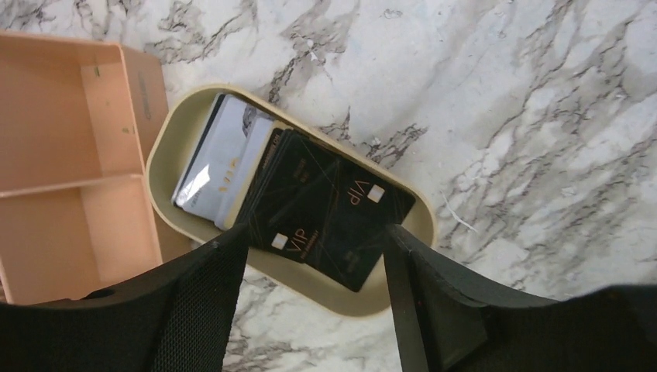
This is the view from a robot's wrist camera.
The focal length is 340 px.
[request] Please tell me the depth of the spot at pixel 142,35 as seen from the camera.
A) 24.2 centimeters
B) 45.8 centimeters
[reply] A) 24.2 centimeters
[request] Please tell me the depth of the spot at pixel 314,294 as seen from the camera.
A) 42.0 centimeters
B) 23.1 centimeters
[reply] B) 23.1 centimeters
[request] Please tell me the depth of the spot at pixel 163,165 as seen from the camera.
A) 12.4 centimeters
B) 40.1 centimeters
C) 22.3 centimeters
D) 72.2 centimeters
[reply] C) 22.3 centimeters
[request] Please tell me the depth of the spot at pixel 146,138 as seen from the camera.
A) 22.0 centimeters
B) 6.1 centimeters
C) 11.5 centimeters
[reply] A) 22.0 centimeters
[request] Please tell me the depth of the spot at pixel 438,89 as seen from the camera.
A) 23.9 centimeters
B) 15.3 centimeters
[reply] A) 23.9 centimeters
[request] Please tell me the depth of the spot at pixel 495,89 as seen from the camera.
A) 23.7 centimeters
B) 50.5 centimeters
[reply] A) 23.7 centimeters
